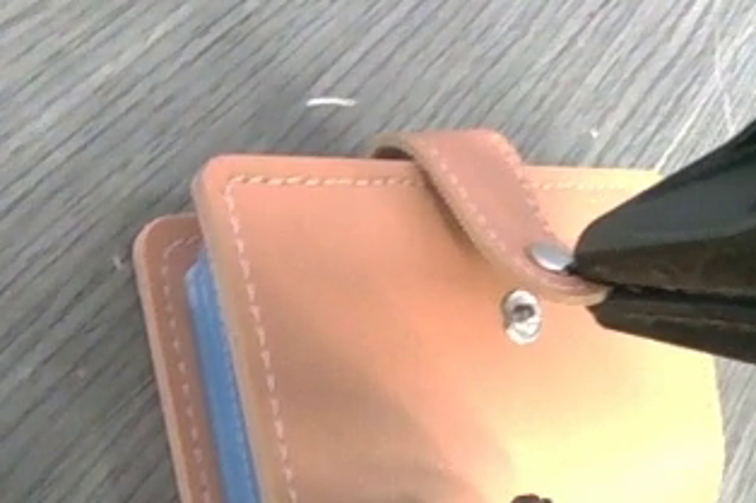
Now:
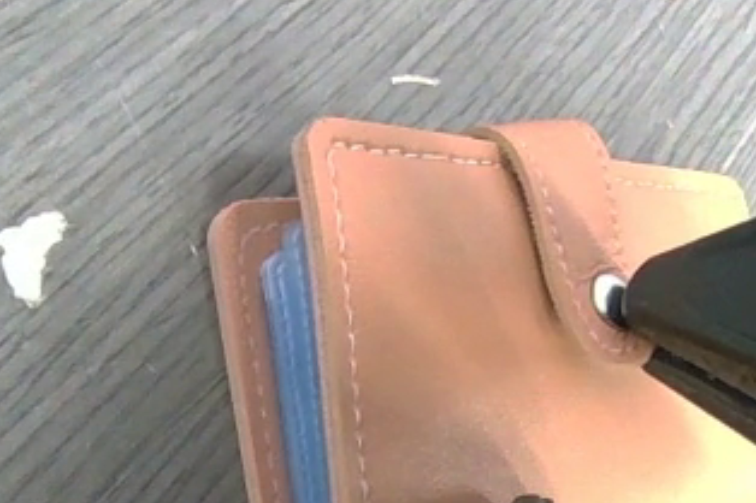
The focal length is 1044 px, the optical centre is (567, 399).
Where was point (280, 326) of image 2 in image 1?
[200, 330]
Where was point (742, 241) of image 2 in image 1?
moved
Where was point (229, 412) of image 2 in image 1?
[158, 412]
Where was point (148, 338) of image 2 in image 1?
[76, 345]
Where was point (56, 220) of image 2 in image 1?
out of view
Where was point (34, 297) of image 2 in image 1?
out of view
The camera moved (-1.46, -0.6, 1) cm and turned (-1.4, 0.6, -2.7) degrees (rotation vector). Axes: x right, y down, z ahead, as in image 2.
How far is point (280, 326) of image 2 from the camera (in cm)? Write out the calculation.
Same point in image 1: (200, 330)
Lens distortion: small
Without the rotation = (200, 330) rotated by (1.4, -0.6, 2.7) degrees = (191, 286)
Disparity in x = 191 - 280 = -89 px
Pixels from centre = 191 - 567 = -376 px
Depth = (focal length * move right - pixels from centre * move ahead) / disparity = (1044 * (-1.46) - (-376) * 1) / (-89) = (-1524.24 - (-376)) / (-89) = -1148.24 / (-89) = 12.9 cm
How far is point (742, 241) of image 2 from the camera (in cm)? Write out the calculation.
Same point in image 1: it moved, so can't triangulate
Depth ~ 14.9 cm
